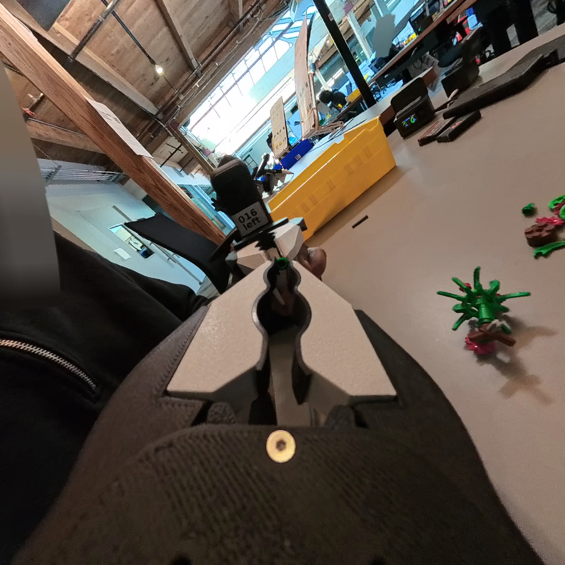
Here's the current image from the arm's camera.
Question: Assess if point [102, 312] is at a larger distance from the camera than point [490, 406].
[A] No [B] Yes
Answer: [B] Yes

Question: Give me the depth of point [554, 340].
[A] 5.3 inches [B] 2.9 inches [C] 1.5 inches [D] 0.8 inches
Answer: [A] 5.3 inches

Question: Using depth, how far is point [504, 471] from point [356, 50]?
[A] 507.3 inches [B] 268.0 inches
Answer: [B] 268.0 inches

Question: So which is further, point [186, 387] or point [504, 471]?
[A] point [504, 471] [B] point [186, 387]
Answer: [A] point [504, 471]

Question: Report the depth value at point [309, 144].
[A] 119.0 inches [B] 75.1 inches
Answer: [B] 75.1 inches

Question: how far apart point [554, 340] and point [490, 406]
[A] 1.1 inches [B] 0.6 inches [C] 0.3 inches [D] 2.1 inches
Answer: [D] 2.1 inches

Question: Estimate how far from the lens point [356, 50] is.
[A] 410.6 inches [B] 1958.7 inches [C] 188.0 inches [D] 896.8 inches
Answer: [C] 188.0 inches

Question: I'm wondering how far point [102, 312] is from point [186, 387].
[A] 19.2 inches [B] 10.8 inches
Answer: [B] 10.8 inches

